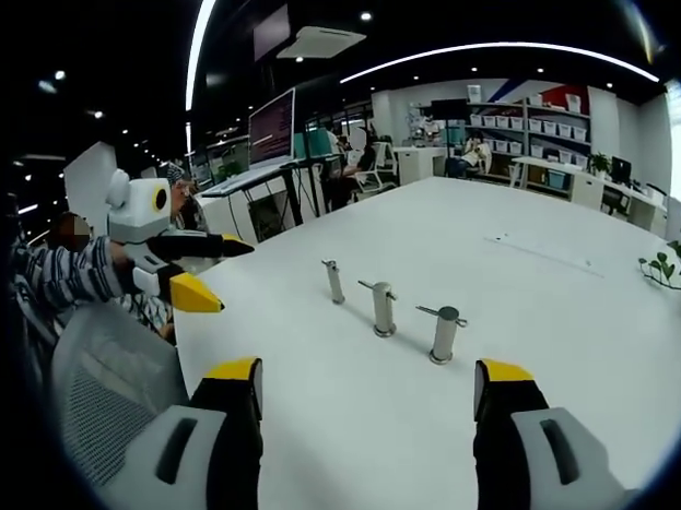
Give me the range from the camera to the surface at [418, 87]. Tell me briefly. 4.47 meters, roughly.
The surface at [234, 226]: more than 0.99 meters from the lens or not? yep
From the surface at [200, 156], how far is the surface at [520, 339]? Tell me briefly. approx 5.17 meters
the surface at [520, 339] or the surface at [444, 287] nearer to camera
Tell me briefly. Should be the surface at [520, 339].
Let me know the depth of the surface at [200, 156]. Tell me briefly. 3.79 meters.
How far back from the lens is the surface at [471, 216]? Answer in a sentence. It's roughly 0.53 meters from the lens.
